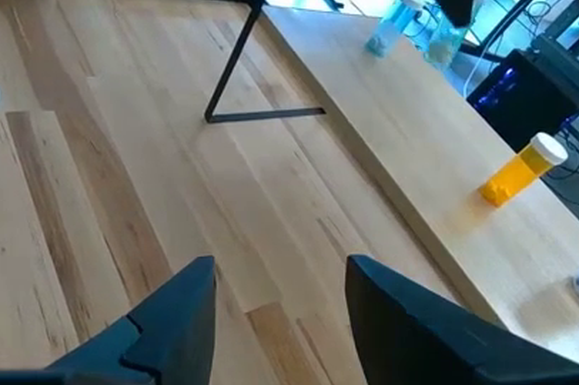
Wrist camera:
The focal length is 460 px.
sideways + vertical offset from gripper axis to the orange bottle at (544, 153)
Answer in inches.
Go 8.1 inches to the right and 1.3 inches down.
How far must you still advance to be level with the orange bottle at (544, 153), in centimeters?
The orange bottle at (544, 153) is 22.6 centimeters ahead.
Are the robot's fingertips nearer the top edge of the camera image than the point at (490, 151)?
No.
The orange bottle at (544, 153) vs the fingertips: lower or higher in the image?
In the image, the orange bottle at (544, 153) appears higher than the fingertips.
